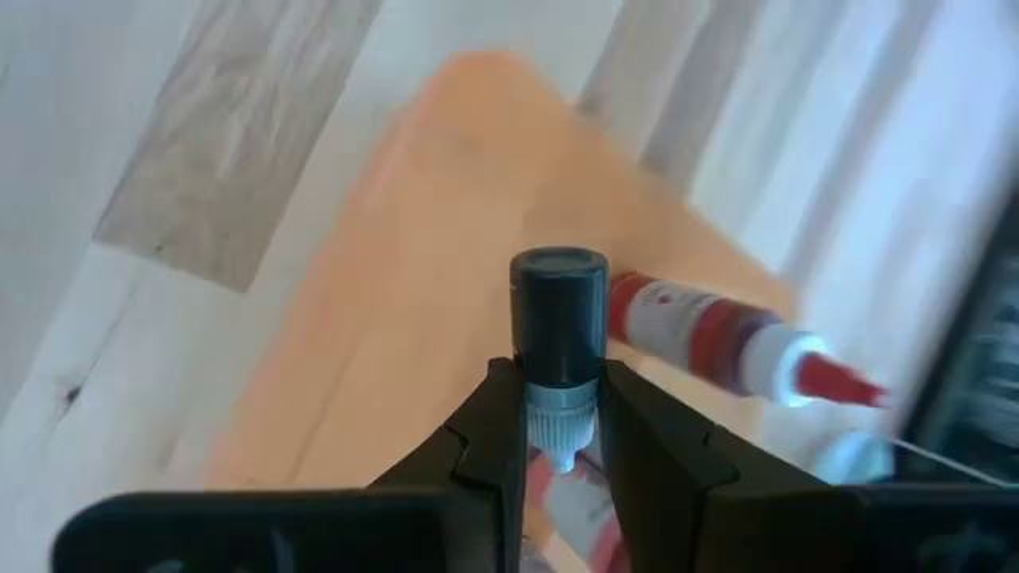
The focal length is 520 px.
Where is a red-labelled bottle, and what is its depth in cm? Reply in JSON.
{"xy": [720, 336], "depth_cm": 19.0}
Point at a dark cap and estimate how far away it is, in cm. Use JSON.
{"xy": [558, 272], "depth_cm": 9.2}
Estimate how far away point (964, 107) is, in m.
0.372
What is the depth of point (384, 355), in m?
0.208
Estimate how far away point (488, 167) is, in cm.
21.3
